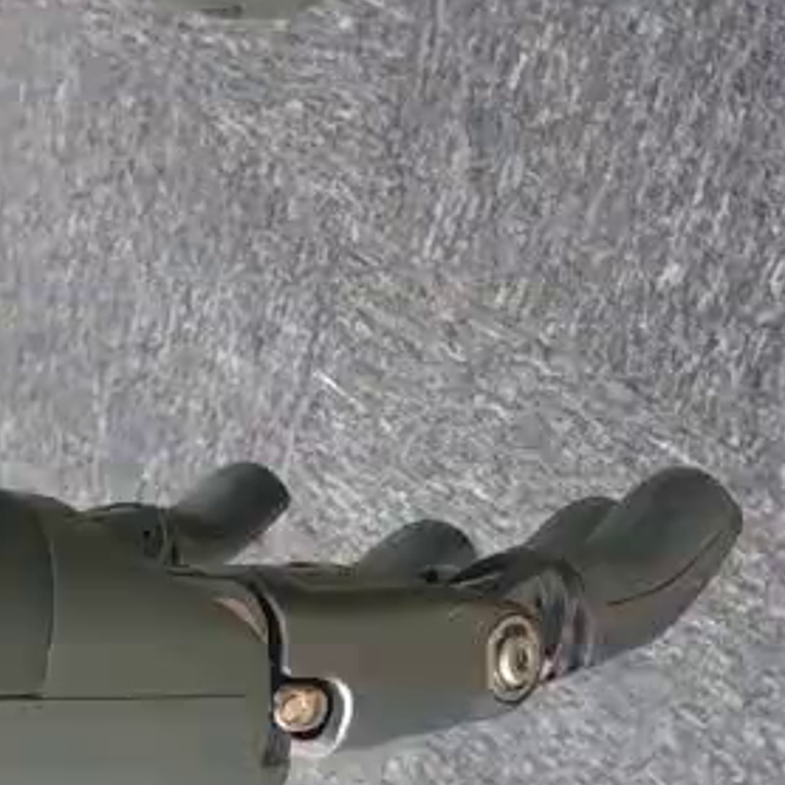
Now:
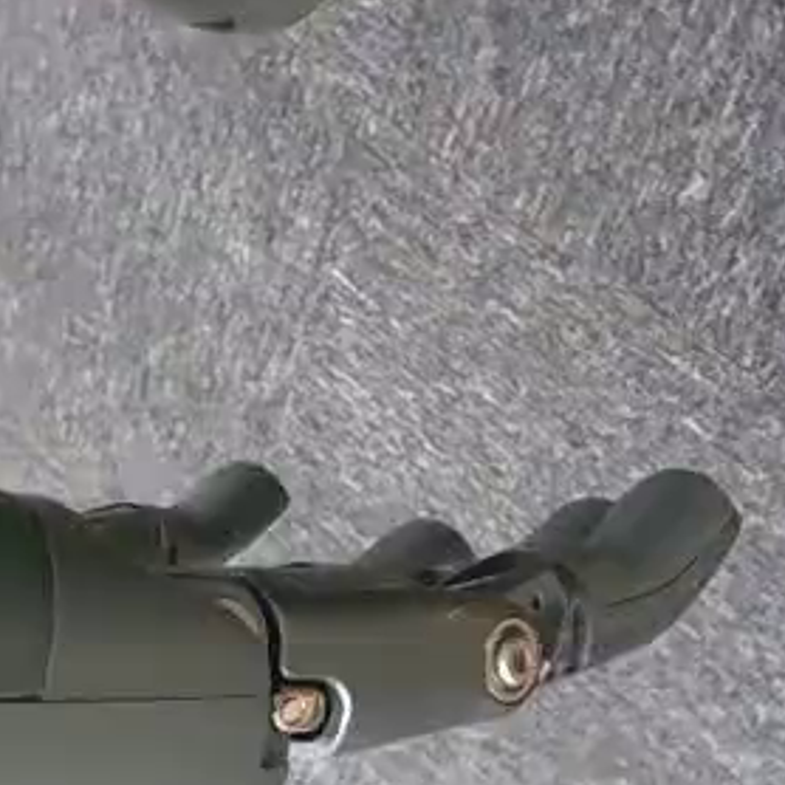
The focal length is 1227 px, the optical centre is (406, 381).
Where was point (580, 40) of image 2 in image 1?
[551, 137]
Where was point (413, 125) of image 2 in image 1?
[394, 228]
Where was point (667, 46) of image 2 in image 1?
[636, 138]
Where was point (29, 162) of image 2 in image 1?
[22, 287]
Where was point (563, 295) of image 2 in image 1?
[549, 386]
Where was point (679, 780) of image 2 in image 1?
out of view
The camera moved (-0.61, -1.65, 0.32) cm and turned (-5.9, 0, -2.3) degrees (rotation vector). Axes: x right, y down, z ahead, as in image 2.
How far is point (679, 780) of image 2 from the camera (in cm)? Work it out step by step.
In image 1: out of view, so can't triangulate
Depth ≈ 72.7 cm
